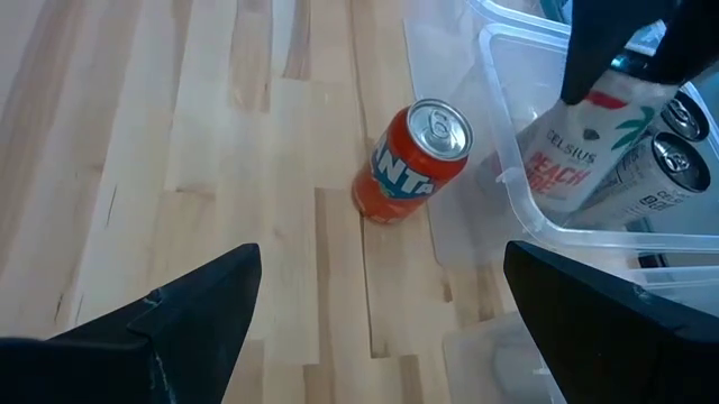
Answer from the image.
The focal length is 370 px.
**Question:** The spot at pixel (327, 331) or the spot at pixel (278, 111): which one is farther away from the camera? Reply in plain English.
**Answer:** the spot at pixel (278, 111)

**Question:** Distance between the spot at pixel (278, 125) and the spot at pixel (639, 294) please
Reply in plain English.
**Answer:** They're about 33.8 centimeters apart.

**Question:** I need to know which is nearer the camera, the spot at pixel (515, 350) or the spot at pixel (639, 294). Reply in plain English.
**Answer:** The spot at pixel (639, 294), it seems.

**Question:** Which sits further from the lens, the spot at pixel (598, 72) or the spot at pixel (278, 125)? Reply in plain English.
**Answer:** Looks like the spot at pixel (278, 125).

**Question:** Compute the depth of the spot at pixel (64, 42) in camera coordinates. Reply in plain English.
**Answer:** The depth is 33.1 centimeters.

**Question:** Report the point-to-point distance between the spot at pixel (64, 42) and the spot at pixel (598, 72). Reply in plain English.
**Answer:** I get 43.4 centimeters.

